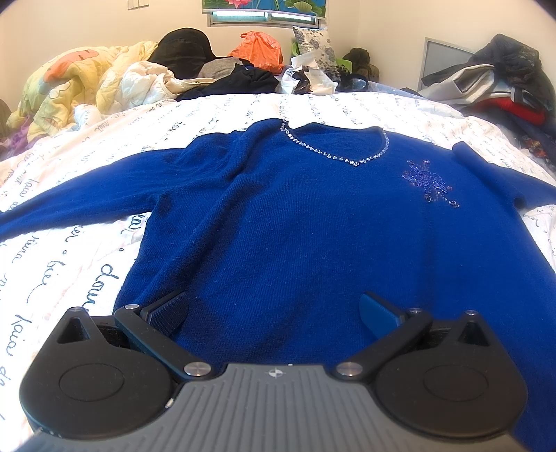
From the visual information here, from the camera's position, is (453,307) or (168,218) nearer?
(453,307)

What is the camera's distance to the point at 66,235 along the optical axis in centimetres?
18.8

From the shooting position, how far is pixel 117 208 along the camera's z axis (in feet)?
0.692

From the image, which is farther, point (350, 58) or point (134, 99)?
point (350, 58)

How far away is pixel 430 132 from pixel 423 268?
1.322 ft

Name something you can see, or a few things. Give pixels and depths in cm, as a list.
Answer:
- royal blue knit sweater (306, 223): 19.6 cm
- orange bag (259, 49): 118.7 cm
- white bedsheet (70, 243): 18.0 cm

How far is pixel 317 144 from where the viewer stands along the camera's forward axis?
0.325 meters

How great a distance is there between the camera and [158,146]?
0.336m

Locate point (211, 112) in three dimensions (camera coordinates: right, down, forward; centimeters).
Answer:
(-12.4, -24.1, 46.6)

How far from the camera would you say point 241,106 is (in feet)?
1.631

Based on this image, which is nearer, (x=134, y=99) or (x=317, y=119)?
(x=317, y=119)

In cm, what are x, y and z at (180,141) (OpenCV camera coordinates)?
(-13.8, -13.6, 34.6)

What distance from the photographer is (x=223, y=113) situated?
0.461m

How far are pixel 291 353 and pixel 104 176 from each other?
28.7 centimetres

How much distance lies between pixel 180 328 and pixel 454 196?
0.291 meters

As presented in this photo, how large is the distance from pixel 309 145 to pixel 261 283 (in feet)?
0.735

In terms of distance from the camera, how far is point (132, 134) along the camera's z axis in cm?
39.3

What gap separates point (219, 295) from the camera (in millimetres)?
148
